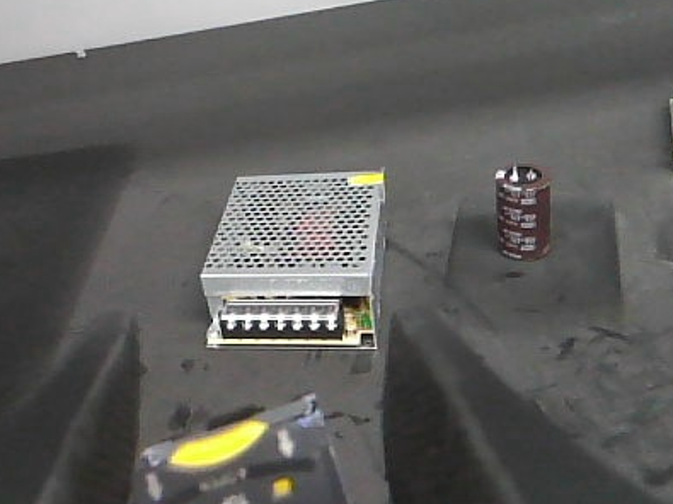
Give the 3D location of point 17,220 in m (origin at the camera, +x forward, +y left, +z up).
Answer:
(0.617, 0.239, 0.023)

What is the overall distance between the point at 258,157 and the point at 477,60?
0.772ft

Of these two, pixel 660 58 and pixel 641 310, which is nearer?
pixel 641 310

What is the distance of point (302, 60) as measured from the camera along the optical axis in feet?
2.632

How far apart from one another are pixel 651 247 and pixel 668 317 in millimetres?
62

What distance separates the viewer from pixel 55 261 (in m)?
0.569

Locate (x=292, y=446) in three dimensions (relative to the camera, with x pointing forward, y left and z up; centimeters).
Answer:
(11.3, 0.6, -2.5)

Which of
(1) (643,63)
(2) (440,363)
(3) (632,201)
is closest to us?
(2) (440,363)

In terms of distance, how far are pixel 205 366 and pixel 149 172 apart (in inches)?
9.25

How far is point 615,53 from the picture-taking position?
732mm

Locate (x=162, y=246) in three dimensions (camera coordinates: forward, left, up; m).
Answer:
(0.569, 0.119, 0.004)

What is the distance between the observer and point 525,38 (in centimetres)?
78.2

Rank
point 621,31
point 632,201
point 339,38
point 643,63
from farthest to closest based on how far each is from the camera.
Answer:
1. point 339,38
2. point 621,31
3. point 643,63
4. point 632,201

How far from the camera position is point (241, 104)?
0.735m

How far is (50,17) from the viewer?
871 millimetres

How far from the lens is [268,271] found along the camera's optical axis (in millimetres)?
468

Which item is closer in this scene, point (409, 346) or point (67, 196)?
point (409, 346)

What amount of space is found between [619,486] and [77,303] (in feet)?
1.591

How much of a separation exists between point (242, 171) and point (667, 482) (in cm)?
36.6

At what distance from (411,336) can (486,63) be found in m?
0.672

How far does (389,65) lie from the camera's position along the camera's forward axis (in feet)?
2.518

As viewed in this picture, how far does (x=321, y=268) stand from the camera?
465 mm

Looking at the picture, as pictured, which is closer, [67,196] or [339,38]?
[67,196]
